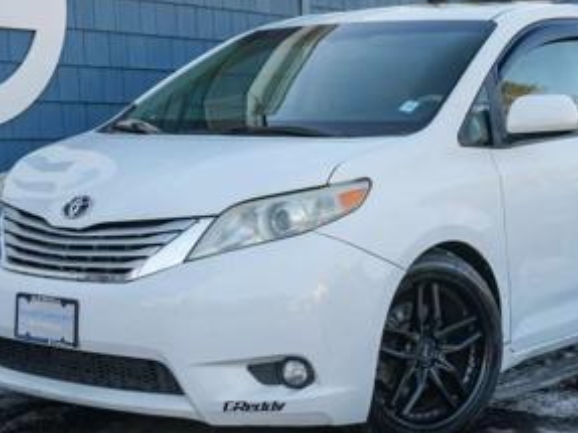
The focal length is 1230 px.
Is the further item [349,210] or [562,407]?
[562,407]

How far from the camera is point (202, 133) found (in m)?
5.31

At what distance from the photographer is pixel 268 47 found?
602 centimetres

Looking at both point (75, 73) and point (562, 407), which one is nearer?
point (562, 407)

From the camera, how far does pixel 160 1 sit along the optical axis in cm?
789

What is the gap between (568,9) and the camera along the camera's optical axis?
5.92 metres

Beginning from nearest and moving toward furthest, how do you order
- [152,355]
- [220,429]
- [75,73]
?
[152,355] → [220,429] → [75,73]

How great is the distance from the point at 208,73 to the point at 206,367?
2.14m

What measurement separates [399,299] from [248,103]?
1322 millimetres

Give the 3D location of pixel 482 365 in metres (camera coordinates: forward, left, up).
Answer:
(4.95, -0.79, -0.61)

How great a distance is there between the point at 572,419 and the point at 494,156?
4.05 feet

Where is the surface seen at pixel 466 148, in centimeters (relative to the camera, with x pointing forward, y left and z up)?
(496, -72, 28)

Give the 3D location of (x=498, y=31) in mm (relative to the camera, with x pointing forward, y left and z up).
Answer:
(5394, -928, 821)

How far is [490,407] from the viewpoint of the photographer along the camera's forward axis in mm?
5527

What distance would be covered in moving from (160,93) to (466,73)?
167cm

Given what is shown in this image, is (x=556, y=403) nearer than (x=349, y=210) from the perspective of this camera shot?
No

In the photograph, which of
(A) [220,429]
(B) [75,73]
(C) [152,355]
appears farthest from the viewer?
(B) [75,73]

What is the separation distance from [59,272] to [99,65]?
3073 mm

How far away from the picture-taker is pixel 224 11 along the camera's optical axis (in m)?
8.42

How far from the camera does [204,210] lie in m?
4.38

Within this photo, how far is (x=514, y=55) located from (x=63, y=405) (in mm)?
2615

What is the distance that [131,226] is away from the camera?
448 centimetres

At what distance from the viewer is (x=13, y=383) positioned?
4.79 metres
